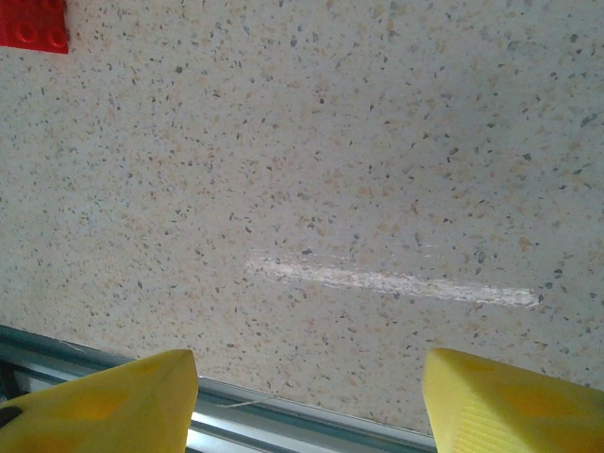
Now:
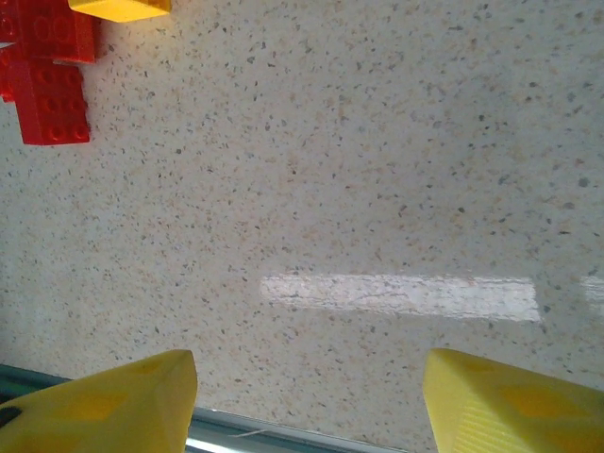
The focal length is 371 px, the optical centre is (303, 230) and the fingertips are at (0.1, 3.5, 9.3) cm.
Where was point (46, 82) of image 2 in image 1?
out of view
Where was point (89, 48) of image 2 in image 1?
out of view
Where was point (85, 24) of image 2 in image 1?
out of view
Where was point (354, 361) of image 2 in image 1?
[369, 331]
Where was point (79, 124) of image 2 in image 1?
[56, 28]
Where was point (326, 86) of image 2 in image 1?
out of view
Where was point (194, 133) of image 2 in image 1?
[200, 47]
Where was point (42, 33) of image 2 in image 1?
out of view
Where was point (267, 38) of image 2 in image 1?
out of view
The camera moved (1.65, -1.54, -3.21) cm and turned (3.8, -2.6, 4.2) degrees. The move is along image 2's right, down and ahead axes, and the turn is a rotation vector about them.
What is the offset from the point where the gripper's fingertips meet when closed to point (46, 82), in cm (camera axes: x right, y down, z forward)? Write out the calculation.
Same point in image 1: out of view, so can't triangulate
Estimated depth ≈ 21.6 cm
Right of the camera ≈ -15.2 cm
Down from the camera ≈ -8.7 cm
Offset = (right, down, depth) − fingertips = (-15.2, -8.7, 21.6) − (0.1, 3.5, 9.3) = (-15.3, -12.2, 12.3) cm
Would the fingertips close on that exact spot? no
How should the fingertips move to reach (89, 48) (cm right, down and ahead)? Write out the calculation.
Same point in image 1: out of view, so can't triangulate
Estimated depth ≈ 20.9 cm
Right of the camera ≈ -12.3 cm
Down from the camera ≈ -10.4 cm
Offset = (right, down, depth) − fingertips = (-12.3, -10.4, 20.9) − (0.1, 3.5, 9.3) = (-12.4, -13.9, 11.6) cm
Would the fingertips close on that exact spot? no
